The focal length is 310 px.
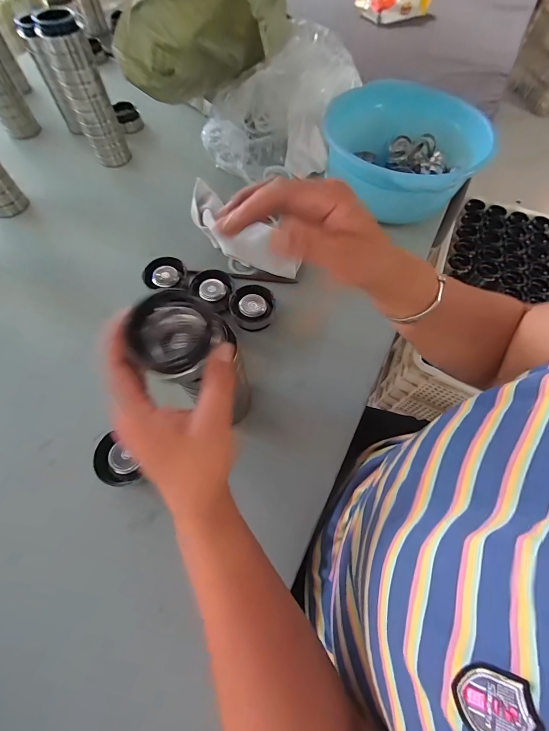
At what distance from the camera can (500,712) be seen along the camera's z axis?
0.445 feet

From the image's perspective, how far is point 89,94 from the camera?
21.51 inches

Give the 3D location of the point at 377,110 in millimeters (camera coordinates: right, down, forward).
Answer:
(201, -496, 594)

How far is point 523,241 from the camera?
95.8 centimetres

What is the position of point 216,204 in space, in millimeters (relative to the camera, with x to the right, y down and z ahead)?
(-100, -279, 527)

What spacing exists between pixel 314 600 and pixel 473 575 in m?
0.227

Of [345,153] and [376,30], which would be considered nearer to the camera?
[345,153]

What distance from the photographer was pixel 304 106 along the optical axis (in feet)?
1.935

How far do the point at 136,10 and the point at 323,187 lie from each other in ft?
1.919

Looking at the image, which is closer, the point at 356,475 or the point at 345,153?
the point at 356,475

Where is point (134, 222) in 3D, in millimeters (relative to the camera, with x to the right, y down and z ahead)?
(-297, -304, 647)

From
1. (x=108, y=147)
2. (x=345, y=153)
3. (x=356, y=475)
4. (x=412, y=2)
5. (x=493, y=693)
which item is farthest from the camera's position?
(x=412, y=2)

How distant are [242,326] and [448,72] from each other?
0.989m

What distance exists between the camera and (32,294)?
0.513 meters

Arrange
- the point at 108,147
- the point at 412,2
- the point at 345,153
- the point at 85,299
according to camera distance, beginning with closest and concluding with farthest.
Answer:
the point at 345,153, the point at 85,299, the point at 108,147, the point at 412,2

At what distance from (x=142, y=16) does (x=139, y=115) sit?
224mm

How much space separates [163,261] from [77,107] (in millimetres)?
363

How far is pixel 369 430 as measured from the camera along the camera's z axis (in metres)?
0.466

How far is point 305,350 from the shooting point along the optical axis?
456 millimetres

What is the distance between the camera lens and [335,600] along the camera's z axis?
293 mm

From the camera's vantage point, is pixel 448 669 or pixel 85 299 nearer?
pixel 448 669

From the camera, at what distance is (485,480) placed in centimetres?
21.9

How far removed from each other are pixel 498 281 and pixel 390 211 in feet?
1.927
